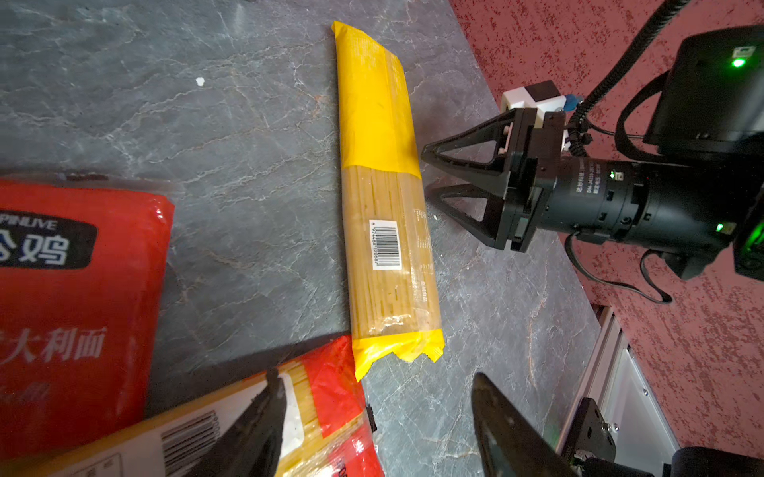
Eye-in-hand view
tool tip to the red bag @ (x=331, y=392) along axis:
4.6 cm.
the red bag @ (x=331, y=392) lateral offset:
Left: 2.8 cm.
